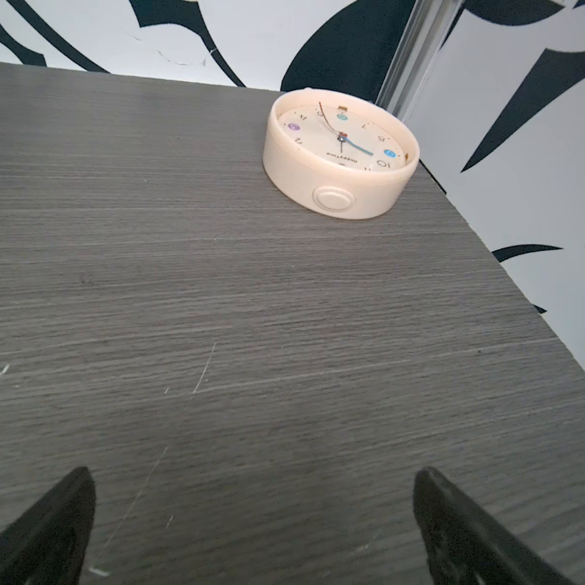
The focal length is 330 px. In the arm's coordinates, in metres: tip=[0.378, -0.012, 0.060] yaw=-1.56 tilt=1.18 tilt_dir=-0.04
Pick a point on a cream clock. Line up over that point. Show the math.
Cream clock: at (341, 146)
Where the gripper would land: (254, 512)
Offset right in the picture ≈ 0.057 m
Offset up in the picture ≈ 0.228 m
Picture right, in the arm's axes = (cos(yaw), sin(yaw)) = (cos(-1.56), sin(-1.56)) = (0.011, -1.000)
Picture up, in the arm's axes = (-sin(yaw), cos(yaw)) = (1.000, 0.011)
Move = offset right × picture right + offset up × picture up = 0.057 × (0.011, -1.000) + 0.228 × (1.000, 0.011) = (0.229, -0.054) m
New position = tip + move = (0.378, -0.012) + (0.229, -0.054) = (0.607, -0.066) m
Distance to move = √(0.229² + (-0.054)²) = 0.235 m
Already lined up (within 0.02 m)? 0.235 ≥ 0.02, so no
